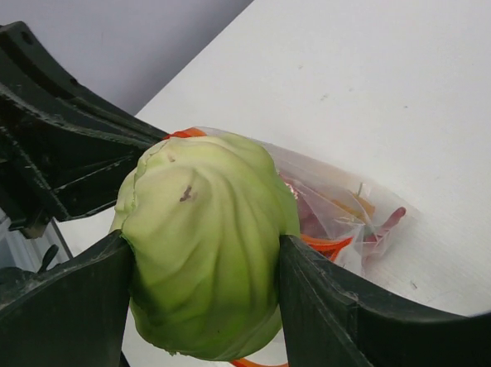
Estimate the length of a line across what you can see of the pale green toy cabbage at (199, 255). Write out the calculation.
Real span ≈ 8.7 cm
Opposite edges: (181, 353), (223, 135)
Span in pixels = √((223 − 181)² + (353 − 135)²) = 222 px
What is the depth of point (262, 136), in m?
0.513
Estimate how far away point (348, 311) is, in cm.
6.9
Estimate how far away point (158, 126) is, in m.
0.612
